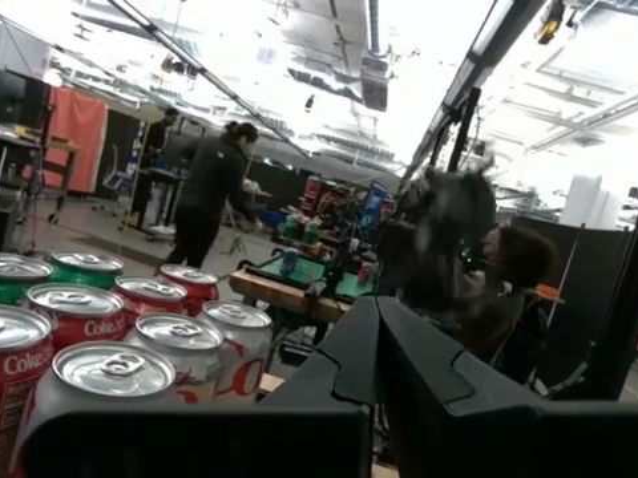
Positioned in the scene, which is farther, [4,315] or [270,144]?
[270,144]

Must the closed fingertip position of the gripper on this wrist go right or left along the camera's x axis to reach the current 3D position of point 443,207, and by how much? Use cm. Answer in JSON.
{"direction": "right", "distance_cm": 12.1}

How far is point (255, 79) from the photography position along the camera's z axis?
17.424 feet

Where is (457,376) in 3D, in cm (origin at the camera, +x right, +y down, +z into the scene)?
(2.1, 2.1, 6.4)

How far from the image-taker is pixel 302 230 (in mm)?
2300

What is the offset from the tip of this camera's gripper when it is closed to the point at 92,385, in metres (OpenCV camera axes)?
(-0.112, 0.043, 0.079)

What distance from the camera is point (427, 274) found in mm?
464

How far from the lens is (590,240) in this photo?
3.665 m

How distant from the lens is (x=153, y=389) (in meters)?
0.200

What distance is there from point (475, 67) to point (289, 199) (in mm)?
3345

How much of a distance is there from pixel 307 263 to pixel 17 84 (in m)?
3.292

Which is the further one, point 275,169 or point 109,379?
point 275,169

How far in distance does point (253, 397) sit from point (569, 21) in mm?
3796

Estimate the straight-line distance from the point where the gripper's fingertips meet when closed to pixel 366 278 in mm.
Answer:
2043

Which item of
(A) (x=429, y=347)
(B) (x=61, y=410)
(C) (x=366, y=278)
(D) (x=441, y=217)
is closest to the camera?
(A) (x=429, y=347)

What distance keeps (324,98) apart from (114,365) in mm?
5426

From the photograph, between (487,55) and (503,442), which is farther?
(487,55)

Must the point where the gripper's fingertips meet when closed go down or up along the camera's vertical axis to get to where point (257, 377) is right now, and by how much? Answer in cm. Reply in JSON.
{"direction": "down", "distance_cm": 8.6}

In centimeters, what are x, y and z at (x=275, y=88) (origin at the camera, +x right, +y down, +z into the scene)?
(-52.6, -185.2, 532.7)

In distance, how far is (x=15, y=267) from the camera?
29.5 centimetres

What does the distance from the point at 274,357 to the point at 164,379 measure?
103.90 inches

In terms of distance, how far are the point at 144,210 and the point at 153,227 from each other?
9.38 inches

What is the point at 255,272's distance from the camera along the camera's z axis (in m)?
1.893

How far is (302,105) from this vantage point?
17.532 feet

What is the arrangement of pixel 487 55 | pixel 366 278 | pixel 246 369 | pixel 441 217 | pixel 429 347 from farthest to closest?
pixel 487 55 > pixel 366 278 > pixel 441 217 > pixel 246 369 > pixel 429 347

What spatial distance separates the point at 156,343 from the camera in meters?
0.251

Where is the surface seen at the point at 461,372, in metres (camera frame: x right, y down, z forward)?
(0.022, 0.021, 0.065)
